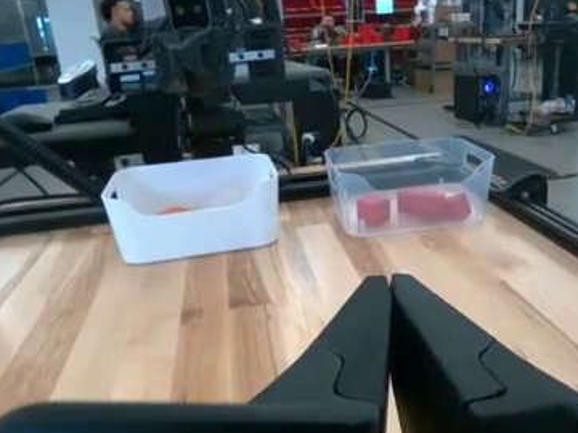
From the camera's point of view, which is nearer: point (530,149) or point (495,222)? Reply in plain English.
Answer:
point (495,222)
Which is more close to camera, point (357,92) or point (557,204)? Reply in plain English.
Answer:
Point (557,204) sits closer.
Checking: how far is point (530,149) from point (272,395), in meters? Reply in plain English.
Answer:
Roughly 4.49 m in a straight line.
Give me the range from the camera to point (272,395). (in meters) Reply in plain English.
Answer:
Maybe 0.06 m.
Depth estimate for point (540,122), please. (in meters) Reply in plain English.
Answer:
Looks like 4.58 m.
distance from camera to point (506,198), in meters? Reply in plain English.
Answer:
Point (506,198) sits about 0.66 m away.
